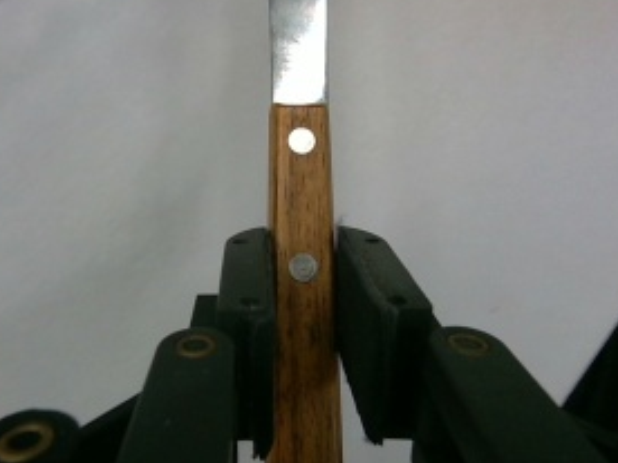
the surface at (576, 325) ↔ the knife handle at (303, 186) distance (m)	0.121
the knife handle at (303, 186) camera depth (m)	0.088
the surface at (513, 242) range from camera (m)	0.163
front-most of the surface at (576, 325), the surface at (115, 144)	surface at (115, 144)
deeper of the surface at (249, 327) and the surface at (357, 97)	surface at (357, 97)
the surface at (357, 97) to the surface at (115, 144) dist (m)	0.077
farther item, the surface at (366, 16) vs the surface at (312, 265)	surface at (366, 16)
